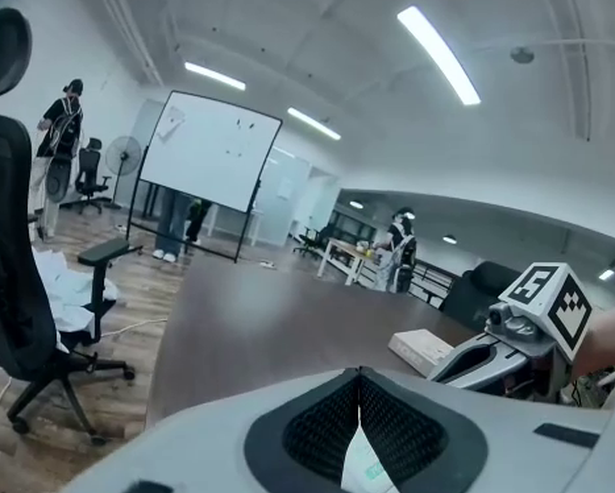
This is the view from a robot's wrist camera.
Query: What distance separates the surface at <320, 195> from the camera?
Result: Approx. 5.73 m
Query: distance camera the surface at <478, 201>
Result: Approx. 2.21 m
Query: Need the farther of the surface at <433, 168> and the surface at <258, 278> from the camera.
Result: The surface at <433, 168>
Query: For the surface at <498, 140> and the surface at <232, 369>, how much farther from the camera is the first?
Result: Approx. 1.76 m
Query: Please compute the straight-line distance between the surface at <232, 369> and the surface at <478, 201>.
Result: Approx. 3.31 m
